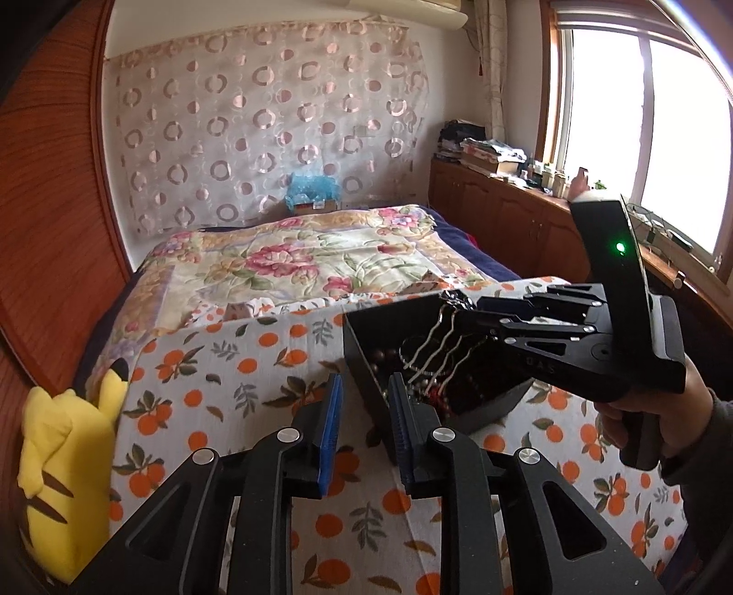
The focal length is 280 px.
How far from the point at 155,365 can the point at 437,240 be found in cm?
118.4

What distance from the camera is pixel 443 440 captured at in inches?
2.82

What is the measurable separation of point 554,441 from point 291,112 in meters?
2.07

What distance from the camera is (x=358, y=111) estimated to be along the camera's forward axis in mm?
1623

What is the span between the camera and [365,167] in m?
1.89

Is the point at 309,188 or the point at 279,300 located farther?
the point at 309,188

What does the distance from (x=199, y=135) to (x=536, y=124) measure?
229.6 centimetres

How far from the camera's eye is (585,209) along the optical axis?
93 mm

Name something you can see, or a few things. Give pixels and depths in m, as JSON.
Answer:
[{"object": "floral-quilted bed", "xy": [293, 256], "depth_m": 1.048}]

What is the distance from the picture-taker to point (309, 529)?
15.2cm

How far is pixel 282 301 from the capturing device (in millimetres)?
808

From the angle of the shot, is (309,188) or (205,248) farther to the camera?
(309,188)

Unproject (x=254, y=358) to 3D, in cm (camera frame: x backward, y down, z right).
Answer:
(-27.4, 4.8, -11.7)

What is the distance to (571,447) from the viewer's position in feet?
0.63

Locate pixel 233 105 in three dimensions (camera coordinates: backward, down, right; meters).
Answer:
(-1.315, -1.341, -0.860)

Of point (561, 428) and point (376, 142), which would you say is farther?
point (376, 142)

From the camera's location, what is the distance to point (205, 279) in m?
0.92

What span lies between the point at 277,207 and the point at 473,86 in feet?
6.16
